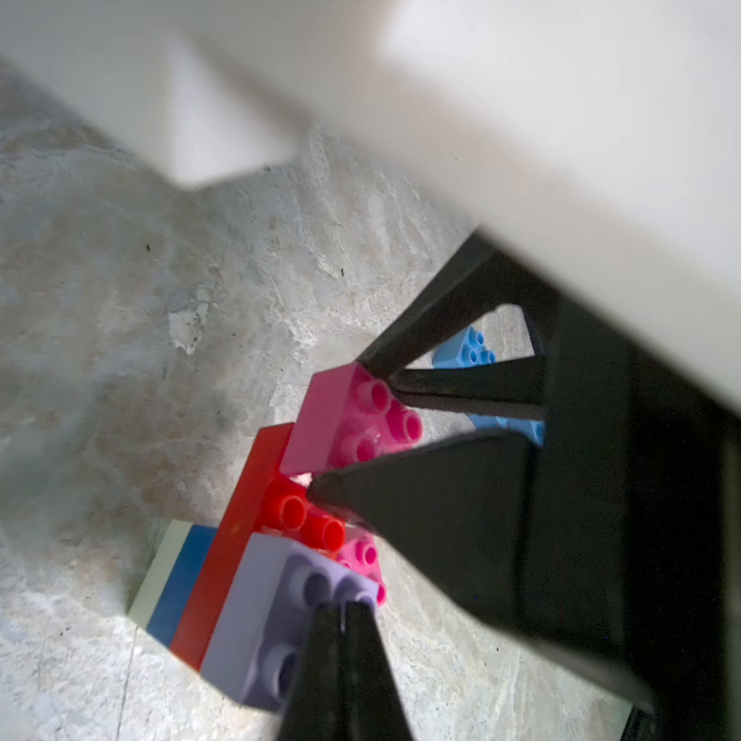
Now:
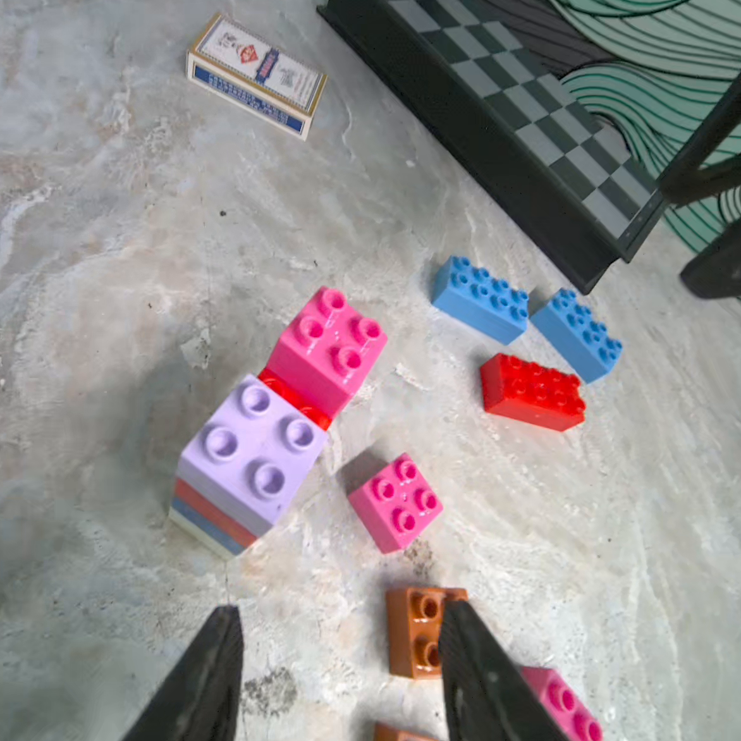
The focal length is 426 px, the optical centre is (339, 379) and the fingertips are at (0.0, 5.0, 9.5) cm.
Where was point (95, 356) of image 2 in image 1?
[58, 288]
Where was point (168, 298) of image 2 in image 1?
[172, 247]
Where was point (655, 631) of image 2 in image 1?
out of view
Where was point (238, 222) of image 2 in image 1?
[279, 186]
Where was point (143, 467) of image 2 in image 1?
[77, 459]
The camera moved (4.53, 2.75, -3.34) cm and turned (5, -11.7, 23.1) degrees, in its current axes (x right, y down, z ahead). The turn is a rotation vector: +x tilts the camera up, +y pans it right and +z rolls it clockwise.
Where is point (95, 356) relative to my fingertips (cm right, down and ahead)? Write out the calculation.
In image 1: (58, 288)
Lens distortion: small
Corrected for the turn = (58, 288) rotated by (-5, 11.7, -23.1) degrees = (164, 421)
Shift in x = 164 - 95 = 69 px
Pixels from centre = 164 - 339 = -175 px
Depth = (focal length * move right - pixels from centre * move ahead) / shift = (426 * 4.53 - (-175) * (-3.34)) / 69 = (1929.78 - 584.5) / 69 = 1345.28 / 69 = 19.5 cm
Right of the camera = (x - centre x) * depth / focal length = (95 - 339) * 19.5 / 426 = -11.2 cm
Down from the camera = (y - centre y) * depth / focal length = (356 - 379) * 19.5 / 426 = -1.1 cm
From the fingertips = (right, down, depth) - fingertips = (-11.2, -1.1, 19.5) - (0.0, 5.0, 9.5) = (-11.2, -6.1, 10.0) cm
Is that point where the fingertips would close? no
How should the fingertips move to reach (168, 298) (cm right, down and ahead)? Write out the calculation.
In image 1: (172, 247)
Lens distortion: small
Corrected for the turn = (172, 247) rotated by (-5, 11.7, -23.1) degrees = (238, 346)
Shift in x = 238 - 168 = 70 px
Pixels from centre = 238 - 339 = -101 px
Depth = (focal length * move right - pixels from centre * move ahead) / shift = (426 * 4.53 - (-101) * (-3.34)) / 70 = (1929.78 - 337.34) / 70 = 1592.44 / 70 = 22.7 cm
Right of the camera ~ -9.1 cm
Down from the camera ~ -4.0 cm
From the fingertips = (right, down, depth) - fingertips = (-9.1, -4.0, 22.7) - (0.0, 5.0, 9.5) = (-9.1, -9.0, 13.2) cm
Is that point where the fingertips would close? no
